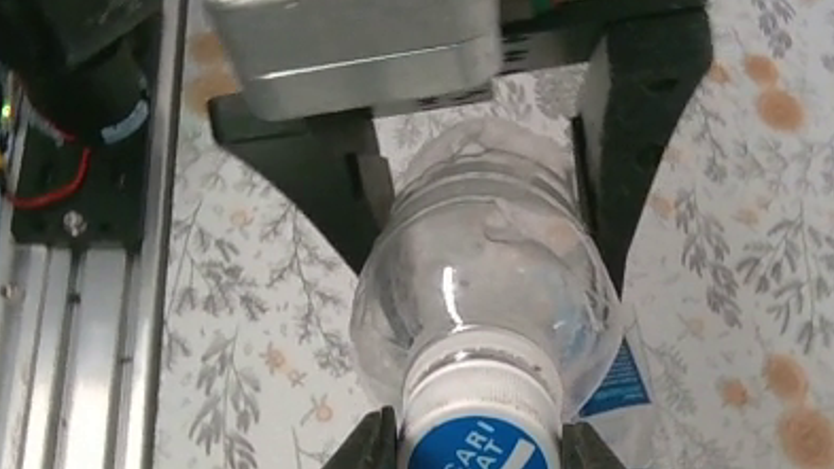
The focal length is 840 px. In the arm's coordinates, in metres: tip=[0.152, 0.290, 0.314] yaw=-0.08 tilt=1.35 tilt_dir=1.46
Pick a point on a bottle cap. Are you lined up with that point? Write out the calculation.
Bottle cap: at (478, 465)
Going straight down, the gripper lands at: (484, 437)
Gap right in the picture ≈ -0.002 m
Gap up in the picture ≈ -0.008 m
Picture right, in the arm's axes = (cos(yaw), sin(yaw)) = (cos(-0.08), sin(-0.08)) = (0.997, -0.080)
Picture up, in the arm's axes = (-sin(yaw), cos(yaw)) = (0.080, 0.997)
Move = gap right × picture right + gap up × picture up = -0.002 × (0.997, -0.080) + (-0.008) × (0.080, 0.997) = (-0.003, -0.008) m
Target = tip + move = (0.152, 0.290) + (-0.003, -0.008) = (0.149, 0.282) m
Length of the move = √((-0.003)² + (-0.008)²) = 0.009 m
Lined up (within 0.02 m)? 0.009 < 0.02, so yes
